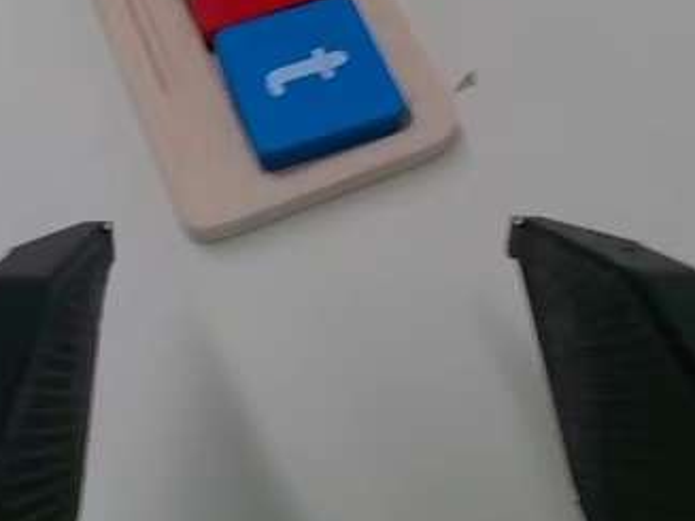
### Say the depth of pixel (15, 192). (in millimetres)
Roughly 163 mm

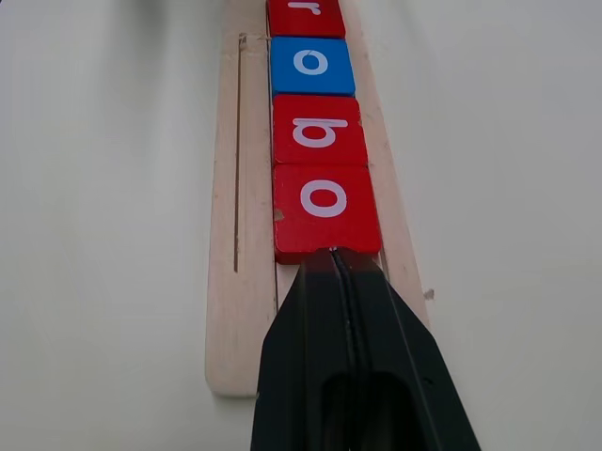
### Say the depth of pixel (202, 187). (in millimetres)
Roughly 130 mm

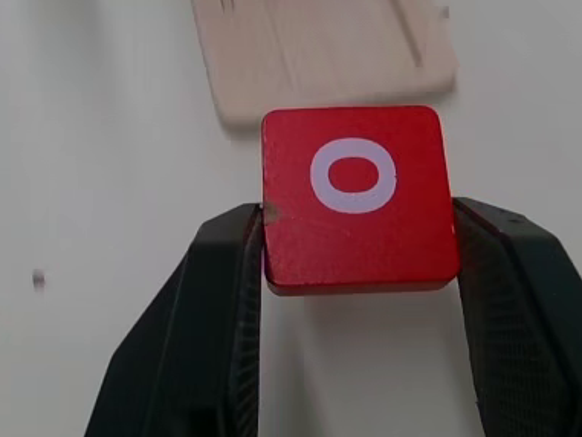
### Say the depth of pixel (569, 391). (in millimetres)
Roughly 62 mm

